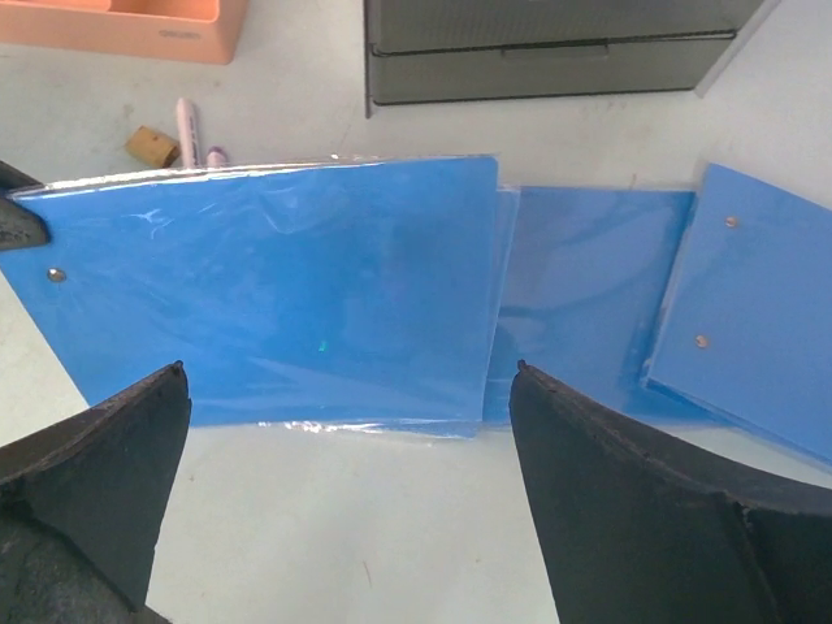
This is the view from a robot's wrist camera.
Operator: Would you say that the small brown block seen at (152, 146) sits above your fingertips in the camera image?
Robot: Yes.
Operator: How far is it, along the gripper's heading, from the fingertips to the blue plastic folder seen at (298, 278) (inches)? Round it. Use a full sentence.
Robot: The remaining forward travel before the fingers are even with the blue plastic folder seen at (298, 278) is 4 in.
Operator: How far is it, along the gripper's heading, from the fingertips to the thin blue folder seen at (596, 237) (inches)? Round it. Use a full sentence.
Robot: The remaining forward travel before the fingers are even with the thin blue folder seen at (596, 237) is 7 in.
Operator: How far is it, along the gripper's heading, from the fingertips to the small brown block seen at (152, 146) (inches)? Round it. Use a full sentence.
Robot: The remaining forward travel before the fingers are even with the small brown block seen at (152, 146) is 10 in.
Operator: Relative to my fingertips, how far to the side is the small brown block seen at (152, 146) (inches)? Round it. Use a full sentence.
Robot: To be in line with the small brown block seen at (152, 146), the fingertips should slide 6 in to the left.
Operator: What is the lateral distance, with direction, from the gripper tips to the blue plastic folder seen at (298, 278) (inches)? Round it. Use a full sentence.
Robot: The off-center distance of the blue plastic folder seen at (298, 278) from the gripper centerline is 1 in to the left.
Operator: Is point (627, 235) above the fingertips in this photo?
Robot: Yes.
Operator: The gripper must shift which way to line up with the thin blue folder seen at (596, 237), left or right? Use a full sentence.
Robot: To reach the thin blue folder seen at (596, 237), the hand has to go right.
